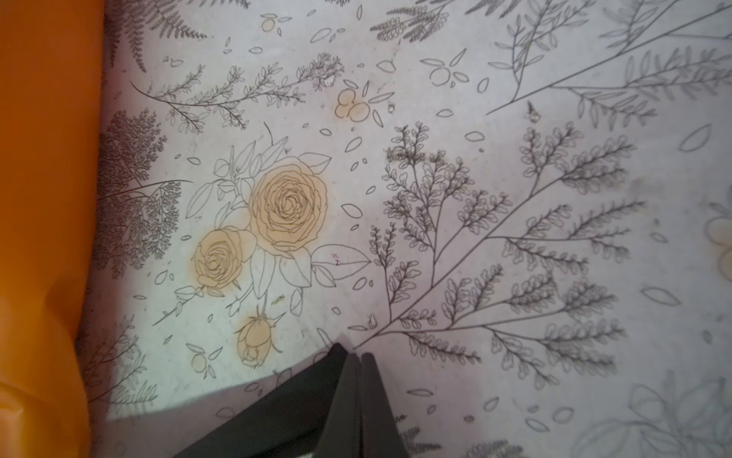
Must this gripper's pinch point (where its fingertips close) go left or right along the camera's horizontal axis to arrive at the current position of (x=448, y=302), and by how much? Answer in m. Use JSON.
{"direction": "right", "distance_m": 0.033}

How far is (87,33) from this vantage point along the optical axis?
0.133m

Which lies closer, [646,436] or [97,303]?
[646,436]

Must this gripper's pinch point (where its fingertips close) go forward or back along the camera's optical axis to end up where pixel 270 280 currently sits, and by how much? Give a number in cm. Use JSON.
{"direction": "forward", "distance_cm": 2.0}

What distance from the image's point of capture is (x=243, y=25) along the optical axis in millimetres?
139

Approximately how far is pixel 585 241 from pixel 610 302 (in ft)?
0.064

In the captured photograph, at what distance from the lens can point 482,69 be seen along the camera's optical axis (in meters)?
0.106

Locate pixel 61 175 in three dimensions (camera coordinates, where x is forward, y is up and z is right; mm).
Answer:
(113, 19, -133)

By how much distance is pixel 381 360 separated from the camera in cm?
9.9

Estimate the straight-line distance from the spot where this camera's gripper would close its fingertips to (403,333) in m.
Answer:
0.021

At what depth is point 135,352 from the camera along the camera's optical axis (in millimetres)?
125

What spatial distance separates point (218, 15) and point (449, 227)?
6.52 inches

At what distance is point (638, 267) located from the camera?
0.085 meters

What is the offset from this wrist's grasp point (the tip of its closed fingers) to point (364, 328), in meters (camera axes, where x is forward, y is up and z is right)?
(0.008, 0.011, 0.002)

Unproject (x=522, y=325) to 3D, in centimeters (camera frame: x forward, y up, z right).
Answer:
(9.0, -3.4, 5.6)

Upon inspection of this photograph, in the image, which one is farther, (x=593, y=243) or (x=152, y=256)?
(x=152, y=256)

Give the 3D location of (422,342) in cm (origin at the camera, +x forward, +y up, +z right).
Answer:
(9.6, -4.2, 2.3)

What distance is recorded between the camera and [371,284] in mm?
104

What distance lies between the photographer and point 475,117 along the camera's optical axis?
10.4 centimetres

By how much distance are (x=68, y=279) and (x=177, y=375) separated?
0.205 feet

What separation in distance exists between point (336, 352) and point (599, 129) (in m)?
0.126

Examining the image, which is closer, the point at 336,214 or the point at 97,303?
the point at 336,214

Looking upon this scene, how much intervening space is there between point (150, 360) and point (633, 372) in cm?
19.1

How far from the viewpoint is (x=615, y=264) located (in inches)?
3.39

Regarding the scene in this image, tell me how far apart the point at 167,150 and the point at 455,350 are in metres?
0.166
